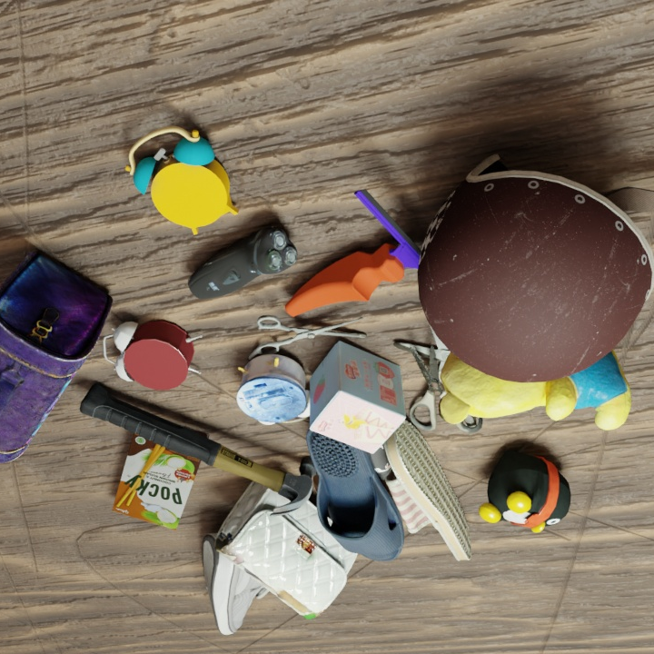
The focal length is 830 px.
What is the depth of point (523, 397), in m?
0.91
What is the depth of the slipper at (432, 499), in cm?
112.3
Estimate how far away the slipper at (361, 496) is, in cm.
111.5
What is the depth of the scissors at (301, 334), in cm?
103.6
